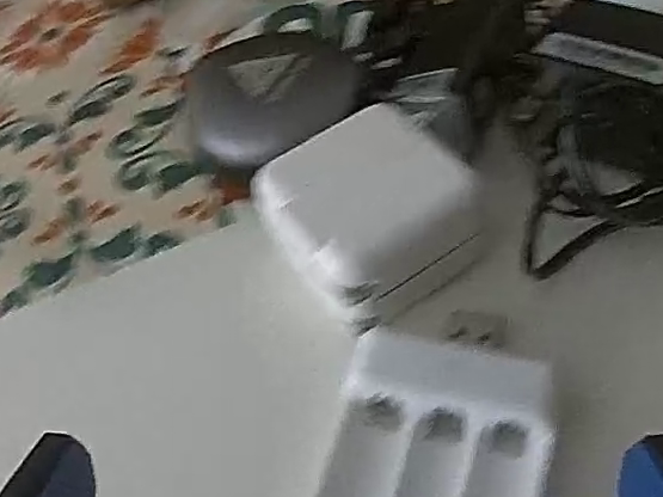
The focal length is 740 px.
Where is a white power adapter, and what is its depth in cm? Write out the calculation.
Location: (373, 210)
Edge pixels: (325, 131), (429, 293)
Size in pixels = sqrt((429 - 325)^2 + (293 - 131)^2) = 193 px
Physical size: about 4.7 cm
Depth = focal length * physical size / size in pixels = 740 * 4.7 / 193 = 18.0 cm
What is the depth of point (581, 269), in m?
0.182
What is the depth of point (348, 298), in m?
0.164
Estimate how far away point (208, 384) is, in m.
0.177
